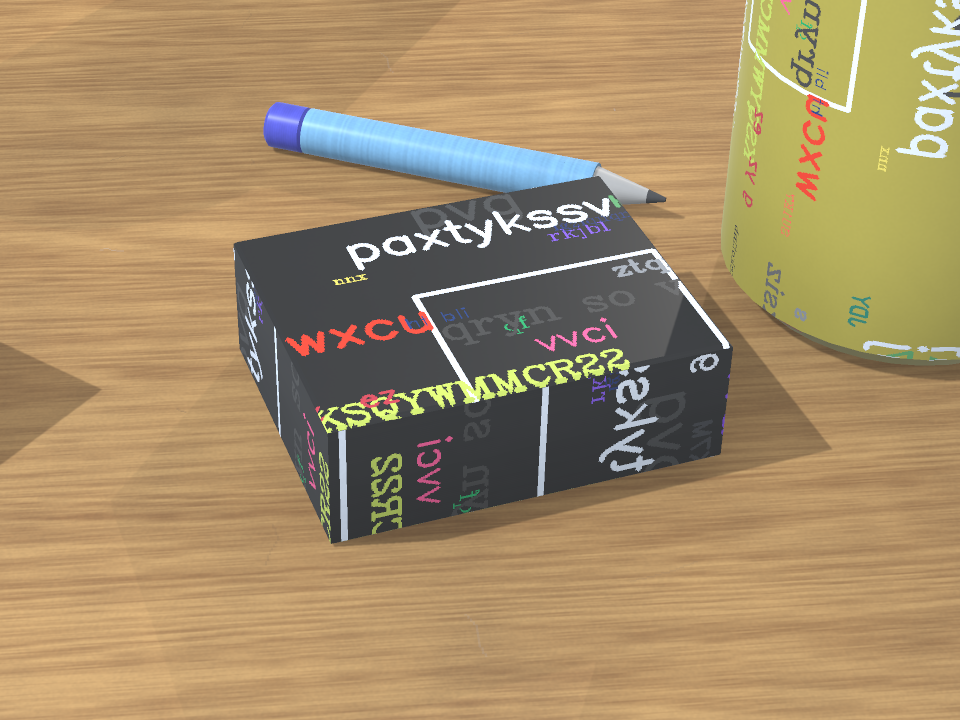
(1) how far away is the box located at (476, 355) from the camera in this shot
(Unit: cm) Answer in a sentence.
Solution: The camera is 41.4cm from the box located at (476, 355).
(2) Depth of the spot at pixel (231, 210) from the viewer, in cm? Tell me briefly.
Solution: Somewhere near 50.8cm.
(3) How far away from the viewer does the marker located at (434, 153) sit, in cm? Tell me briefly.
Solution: 51.4cm, roughly.
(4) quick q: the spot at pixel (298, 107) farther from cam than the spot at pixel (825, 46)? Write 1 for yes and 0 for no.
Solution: 1
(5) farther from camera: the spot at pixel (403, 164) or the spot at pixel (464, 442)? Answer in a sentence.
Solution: That would be the spot at pixel (403, 164).
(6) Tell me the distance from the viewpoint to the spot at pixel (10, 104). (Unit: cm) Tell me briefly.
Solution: About 54.7cm from the camera.
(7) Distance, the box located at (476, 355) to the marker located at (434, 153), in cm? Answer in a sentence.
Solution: They're about 11.2cm apart.
